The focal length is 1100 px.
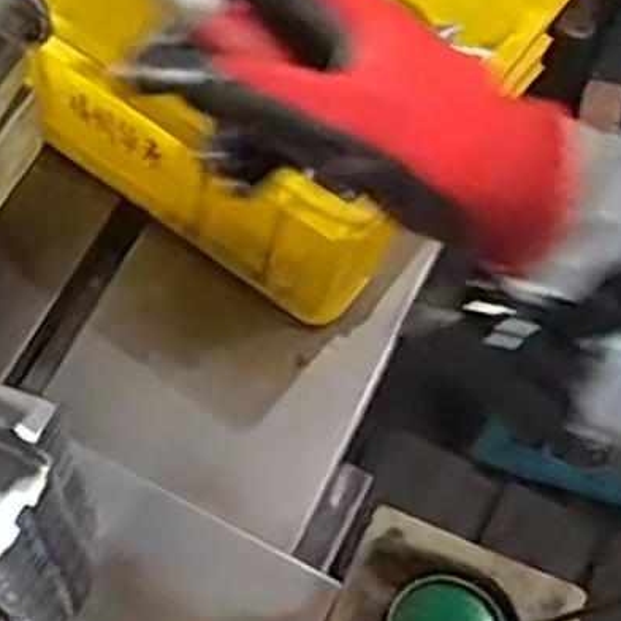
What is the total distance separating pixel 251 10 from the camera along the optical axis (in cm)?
36.1

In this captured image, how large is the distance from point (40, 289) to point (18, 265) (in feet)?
0.066

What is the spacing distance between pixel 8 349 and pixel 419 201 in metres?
0.381

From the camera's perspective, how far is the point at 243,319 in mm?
659

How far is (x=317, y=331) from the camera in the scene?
0.660 metres

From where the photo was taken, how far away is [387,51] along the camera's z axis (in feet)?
1.154

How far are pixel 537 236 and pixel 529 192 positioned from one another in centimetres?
1.6

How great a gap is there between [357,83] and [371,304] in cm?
32.4

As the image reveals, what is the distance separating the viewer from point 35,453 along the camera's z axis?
1.455ft

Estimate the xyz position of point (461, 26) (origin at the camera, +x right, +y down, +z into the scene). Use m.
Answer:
(0.099, -0.190, 0.754)

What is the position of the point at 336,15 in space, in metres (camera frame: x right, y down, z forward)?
(0.008, -0.094, 0.354)

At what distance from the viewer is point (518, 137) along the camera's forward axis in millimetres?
363

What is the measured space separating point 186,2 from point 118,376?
12.61 inches

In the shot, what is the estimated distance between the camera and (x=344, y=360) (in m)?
0.662

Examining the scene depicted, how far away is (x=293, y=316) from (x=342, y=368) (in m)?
0.042

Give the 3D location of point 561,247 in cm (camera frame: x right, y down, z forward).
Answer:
(8.0, -2.0, 37.1)

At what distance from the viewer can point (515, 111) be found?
1.200ft

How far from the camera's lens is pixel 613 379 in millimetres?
405

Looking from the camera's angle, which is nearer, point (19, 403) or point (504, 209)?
point (504, 209)
